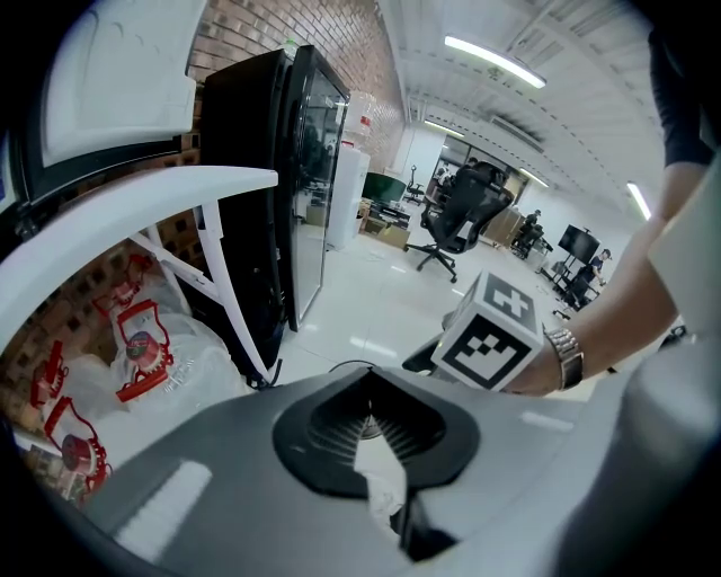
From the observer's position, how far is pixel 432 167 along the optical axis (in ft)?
13.918

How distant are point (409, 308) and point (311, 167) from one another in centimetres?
102.9

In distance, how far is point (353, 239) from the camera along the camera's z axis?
5.839ft

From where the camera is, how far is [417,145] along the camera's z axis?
398.2 cm

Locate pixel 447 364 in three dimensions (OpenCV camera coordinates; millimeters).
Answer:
(68, 65, 125)

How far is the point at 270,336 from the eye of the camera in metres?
0.628

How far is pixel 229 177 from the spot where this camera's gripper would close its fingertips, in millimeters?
203

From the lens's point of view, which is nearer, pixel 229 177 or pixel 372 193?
pixel 229 177

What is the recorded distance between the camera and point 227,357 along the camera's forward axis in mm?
301

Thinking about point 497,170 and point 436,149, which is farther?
point 436,149

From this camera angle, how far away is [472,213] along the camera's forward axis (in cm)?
117.0

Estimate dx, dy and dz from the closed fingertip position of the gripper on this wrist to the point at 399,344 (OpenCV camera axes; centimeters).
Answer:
(18.7, 27.9, 82.5)

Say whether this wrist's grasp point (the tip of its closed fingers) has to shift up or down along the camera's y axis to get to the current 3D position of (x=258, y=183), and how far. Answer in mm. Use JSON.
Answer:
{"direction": "up", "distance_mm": 159}

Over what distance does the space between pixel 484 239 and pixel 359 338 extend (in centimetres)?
433.5

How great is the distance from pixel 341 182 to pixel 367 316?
3.321 feet

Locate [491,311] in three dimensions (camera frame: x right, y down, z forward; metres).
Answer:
(0.087, 0.017, 0.101)

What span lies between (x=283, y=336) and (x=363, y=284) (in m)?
0.671

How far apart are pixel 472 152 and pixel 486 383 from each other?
639.3 cm

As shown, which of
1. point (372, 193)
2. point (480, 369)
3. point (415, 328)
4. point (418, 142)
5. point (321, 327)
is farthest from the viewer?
point (418, 142)

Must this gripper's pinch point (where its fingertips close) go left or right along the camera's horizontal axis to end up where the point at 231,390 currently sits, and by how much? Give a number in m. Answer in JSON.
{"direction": "left", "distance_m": 0.321}

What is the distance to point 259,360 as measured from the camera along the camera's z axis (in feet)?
1.588

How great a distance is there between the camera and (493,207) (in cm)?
107.8

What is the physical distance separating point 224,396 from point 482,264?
3.087 metres

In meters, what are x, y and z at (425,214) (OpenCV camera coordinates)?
(0.612, -0.734, 1.609)

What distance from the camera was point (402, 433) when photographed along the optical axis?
0.076m

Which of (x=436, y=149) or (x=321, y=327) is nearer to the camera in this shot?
(x=321, y=327)

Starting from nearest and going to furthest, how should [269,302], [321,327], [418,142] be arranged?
[269,302], [321,327], [418,142]
